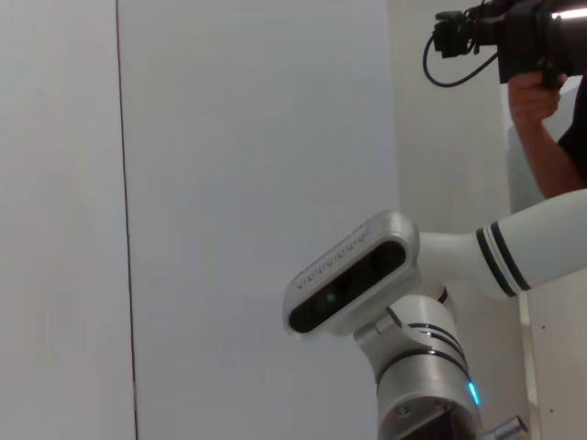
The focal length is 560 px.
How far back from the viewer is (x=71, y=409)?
631 mm

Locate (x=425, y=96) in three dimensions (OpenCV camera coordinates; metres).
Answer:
(0.425, -0.389, 1.734)

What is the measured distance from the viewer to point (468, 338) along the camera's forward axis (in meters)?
1.699

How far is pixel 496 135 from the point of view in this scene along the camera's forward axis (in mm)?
1749

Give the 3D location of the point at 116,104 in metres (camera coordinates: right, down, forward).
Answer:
(-0.247, -0.170, 0.811)

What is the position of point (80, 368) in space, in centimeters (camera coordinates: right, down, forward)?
(-24.0, 16.9, 65.3)

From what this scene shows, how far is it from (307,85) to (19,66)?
1.242 feet

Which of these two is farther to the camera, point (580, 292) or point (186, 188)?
point (580, 292)

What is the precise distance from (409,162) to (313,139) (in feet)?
3.245

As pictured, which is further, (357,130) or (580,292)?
(580,292)

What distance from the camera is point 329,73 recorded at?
2.644 feet

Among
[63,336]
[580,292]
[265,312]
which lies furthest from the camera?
[580,292]

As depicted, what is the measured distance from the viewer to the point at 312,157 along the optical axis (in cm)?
79.3

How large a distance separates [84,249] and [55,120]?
0.157m

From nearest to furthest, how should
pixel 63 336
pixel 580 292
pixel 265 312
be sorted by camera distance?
pixel 63 336
pixel 265 312
pixel 580 292

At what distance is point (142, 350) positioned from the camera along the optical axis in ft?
2.563

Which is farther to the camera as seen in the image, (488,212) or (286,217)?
(488,212)

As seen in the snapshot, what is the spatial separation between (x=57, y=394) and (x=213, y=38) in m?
0.522

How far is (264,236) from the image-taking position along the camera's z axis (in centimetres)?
78.5

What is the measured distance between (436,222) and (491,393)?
0.535 m

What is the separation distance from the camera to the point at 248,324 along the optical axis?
773 millimetres

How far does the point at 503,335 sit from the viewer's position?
169.1cm

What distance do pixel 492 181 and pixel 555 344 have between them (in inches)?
20.09
